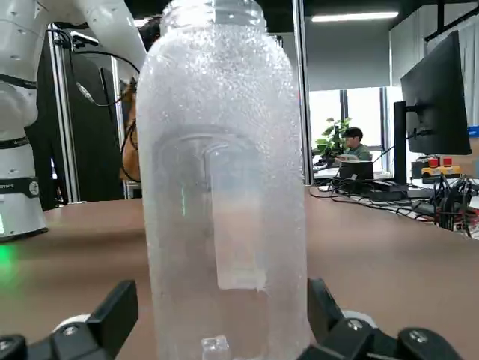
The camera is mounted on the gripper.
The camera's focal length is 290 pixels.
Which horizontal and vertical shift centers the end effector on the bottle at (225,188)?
It needs 2 millimetres to the right and 54 millimetres up.
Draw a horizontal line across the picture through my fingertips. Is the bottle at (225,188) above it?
Yes.
